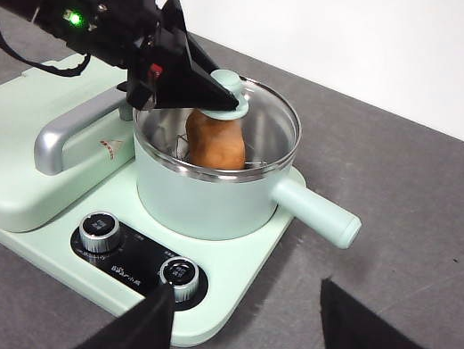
From the viewpoint of this photo, the pot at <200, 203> is 14 inches away.
To line the gripper up with the silver handle at <58, 131>, it needs to move 7 inches left.
In this image, the depth of the silver handle at <58, 131> is roughly 14 inches.
